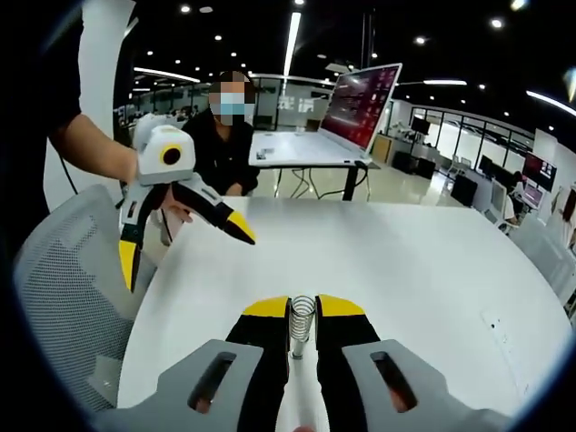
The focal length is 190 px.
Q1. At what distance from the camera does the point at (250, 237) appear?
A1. 9.5 inches.

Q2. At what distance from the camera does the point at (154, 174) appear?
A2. 7.0 inches.

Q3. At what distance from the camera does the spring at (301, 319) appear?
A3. 4.5 inches.

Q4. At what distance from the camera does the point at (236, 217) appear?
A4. 9.5 inches.

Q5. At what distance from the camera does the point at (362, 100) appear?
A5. 15.8 inches.

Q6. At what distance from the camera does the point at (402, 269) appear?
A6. 12.4 inches.

